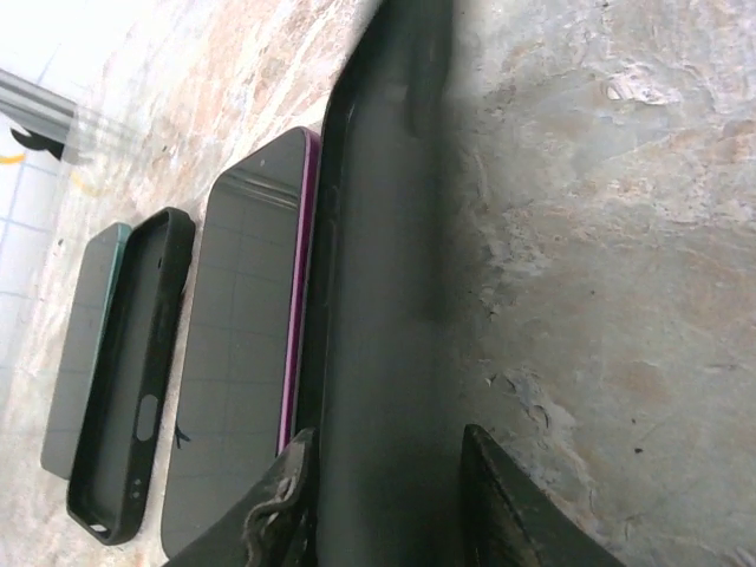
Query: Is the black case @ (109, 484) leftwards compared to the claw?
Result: yes
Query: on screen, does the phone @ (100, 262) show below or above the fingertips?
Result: above
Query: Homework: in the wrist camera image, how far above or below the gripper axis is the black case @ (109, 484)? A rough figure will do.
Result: down 102 mm
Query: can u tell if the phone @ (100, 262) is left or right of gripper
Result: left
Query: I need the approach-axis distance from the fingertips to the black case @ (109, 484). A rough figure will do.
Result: roughly 77 mm
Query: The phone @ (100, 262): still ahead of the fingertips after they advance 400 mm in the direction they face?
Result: no
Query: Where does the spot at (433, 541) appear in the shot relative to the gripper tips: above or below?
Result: below
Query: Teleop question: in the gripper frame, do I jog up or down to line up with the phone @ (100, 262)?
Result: down
